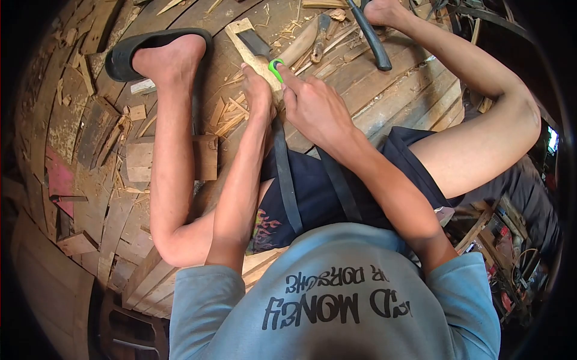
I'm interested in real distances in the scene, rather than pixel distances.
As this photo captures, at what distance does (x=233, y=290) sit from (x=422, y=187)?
35.7 cm

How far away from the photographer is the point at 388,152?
318 mm

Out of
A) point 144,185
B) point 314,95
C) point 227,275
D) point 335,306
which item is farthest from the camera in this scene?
point 144,185

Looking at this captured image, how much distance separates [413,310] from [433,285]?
64 millimetres

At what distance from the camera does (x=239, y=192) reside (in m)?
0.310

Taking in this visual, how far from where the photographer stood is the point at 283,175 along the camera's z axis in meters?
0.348

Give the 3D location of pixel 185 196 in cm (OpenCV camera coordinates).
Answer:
(-20.1, 2.6, 33.0)

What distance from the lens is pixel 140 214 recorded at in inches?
18.91

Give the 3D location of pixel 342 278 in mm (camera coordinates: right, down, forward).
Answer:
(59, 99, 171)

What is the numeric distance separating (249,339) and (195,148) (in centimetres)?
39.0

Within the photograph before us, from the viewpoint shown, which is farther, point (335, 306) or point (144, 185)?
point (144, 185)

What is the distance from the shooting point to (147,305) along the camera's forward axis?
0.682 meters

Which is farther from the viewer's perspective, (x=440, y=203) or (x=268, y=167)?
(x=268, y=167)

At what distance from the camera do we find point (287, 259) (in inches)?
8.59

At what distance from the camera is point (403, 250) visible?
28.9 centimetres

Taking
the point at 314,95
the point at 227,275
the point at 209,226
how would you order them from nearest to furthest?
the point at 314,95 → the point at 227,275 → the point at 209,226

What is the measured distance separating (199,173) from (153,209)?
0.489 feet

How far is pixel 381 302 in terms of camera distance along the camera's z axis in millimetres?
135

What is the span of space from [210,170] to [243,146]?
170 mm

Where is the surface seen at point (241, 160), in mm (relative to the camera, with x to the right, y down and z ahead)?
(-76, -39, 306)

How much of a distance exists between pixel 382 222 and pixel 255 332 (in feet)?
0.857

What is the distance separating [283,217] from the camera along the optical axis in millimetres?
349
